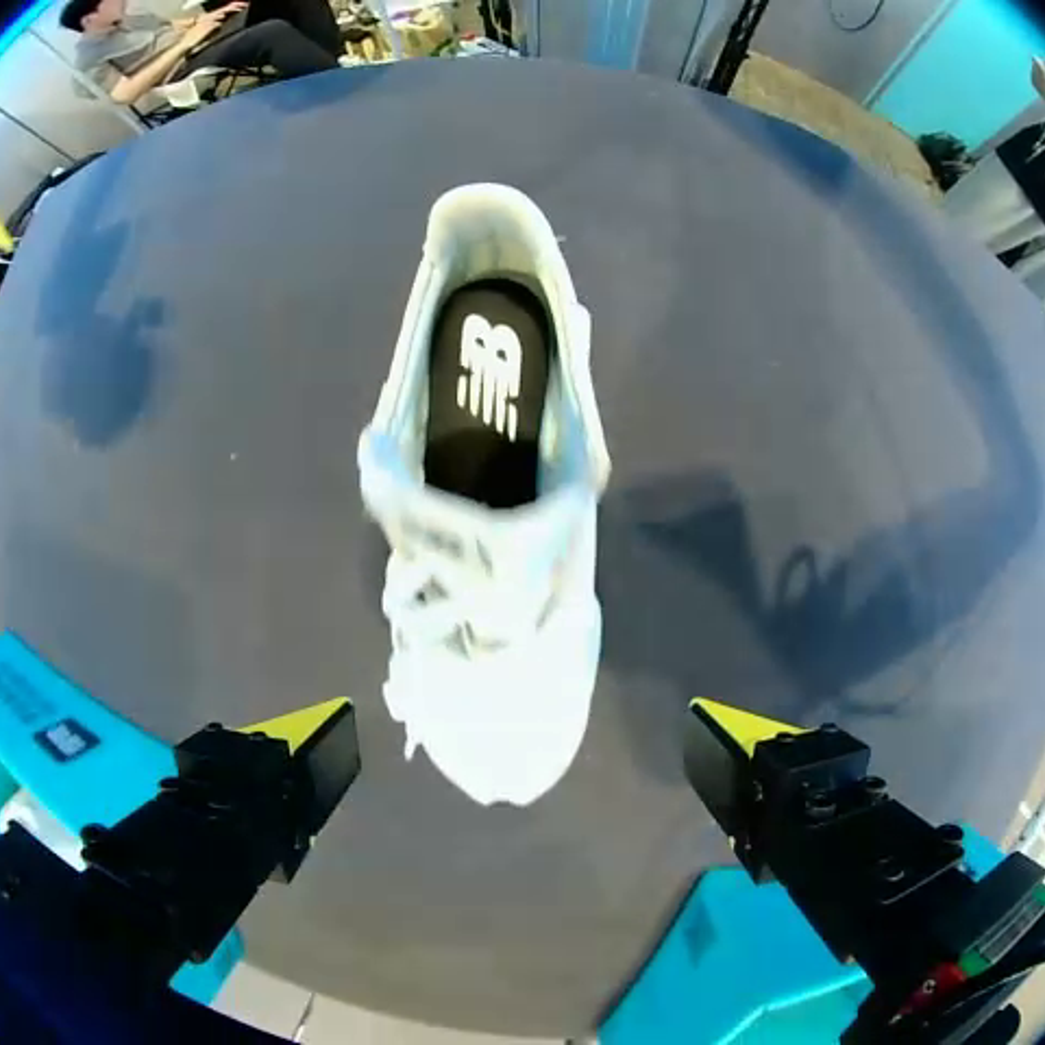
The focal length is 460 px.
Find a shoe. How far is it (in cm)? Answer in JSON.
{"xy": [480, 447], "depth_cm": 22.1}
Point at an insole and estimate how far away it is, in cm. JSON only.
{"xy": [490, 338], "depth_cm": 21.0}
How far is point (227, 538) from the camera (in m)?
0.26
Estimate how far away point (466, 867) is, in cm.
26.4
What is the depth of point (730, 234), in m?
0.25
